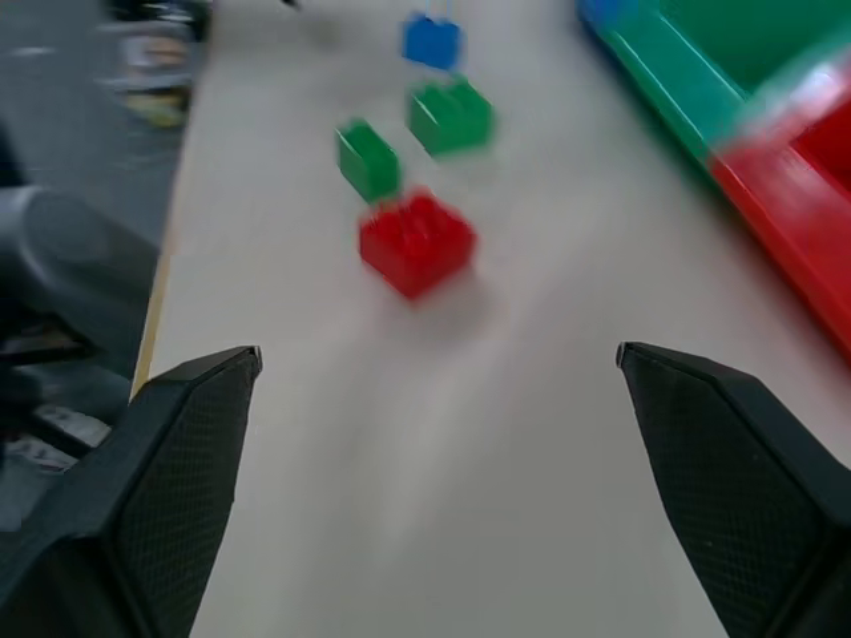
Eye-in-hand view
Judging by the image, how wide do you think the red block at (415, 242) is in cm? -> That'd be about 3.7 centimeters.
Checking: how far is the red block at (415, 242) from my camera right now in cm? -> I'd say 18.6 centimeters.
